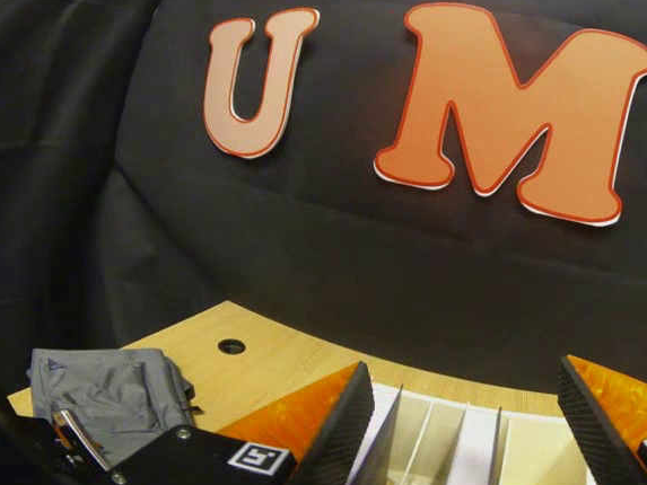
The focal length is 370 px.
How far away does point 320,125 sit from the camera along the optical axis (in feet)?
1.80

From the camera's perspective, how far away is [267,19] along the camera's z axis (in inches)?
22.06

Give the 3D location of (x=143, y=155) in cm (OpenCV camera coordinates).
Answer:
(-49.7, -23.4, 85.4)

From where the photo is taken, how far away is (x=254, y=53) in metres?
0.59

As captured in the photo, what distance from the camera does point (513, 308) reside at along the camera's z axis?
483 millimetres

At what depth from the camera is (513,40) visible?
14.08 inches

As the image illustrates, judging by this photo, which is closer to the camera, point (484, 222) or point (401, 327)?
point (484, 222)

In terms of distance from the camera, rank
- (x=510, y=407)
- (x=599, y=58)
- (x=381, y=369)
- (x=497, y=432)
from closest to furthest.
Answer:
(x=497, y=432) → (x=599, y=58) → (x=510, y=407) → (x=381, y=369)

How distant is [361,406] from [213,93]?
28.12 inches

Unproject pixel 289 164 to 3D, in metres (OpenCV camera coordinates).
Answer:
(-0.062, -0.146, 0.603)

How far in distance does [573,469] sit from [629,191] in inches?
15.60

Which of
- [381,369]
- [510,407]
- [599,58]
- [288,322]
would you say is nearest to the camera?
[599,58]

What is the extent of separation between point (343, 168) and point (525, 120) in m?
0.28

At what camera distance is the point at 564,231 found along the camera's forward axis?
1.322 feet

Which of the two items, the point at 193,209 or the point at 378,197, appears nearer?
the point at 378,197

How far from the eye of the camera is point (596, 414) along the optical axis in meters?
0.08

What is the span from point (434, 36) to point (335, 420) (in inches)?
20.18

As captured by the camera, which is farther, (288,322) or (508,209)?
(288,322)

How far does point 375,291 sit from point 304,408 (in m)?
0.49

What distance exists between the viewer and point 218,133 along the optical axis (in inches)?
26.75

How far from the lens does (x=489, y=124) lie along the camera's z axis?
1.342 ft

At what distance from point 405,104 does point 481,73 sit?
11.6cm

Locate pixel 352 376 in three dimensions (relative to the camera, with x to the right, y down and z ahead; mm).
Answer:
(8, 63, 142)
